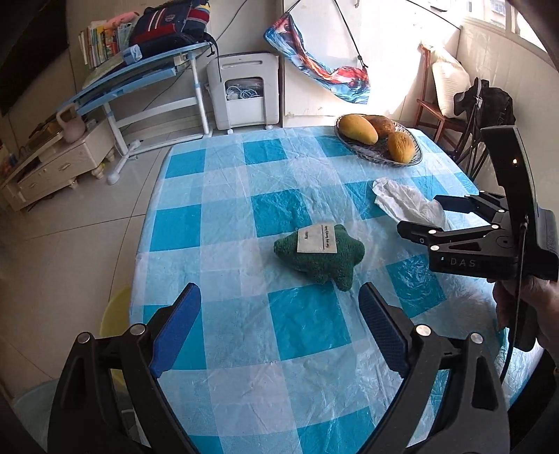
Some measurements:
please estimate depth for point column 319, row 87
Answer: 974 millimetres
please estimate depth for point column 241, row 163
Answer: 271 millimetres
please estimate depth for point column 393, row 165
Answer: 270 millimetres
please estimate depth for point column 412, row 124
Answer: 1159 millimetres
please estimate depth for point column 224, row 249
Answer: 193 millimetres
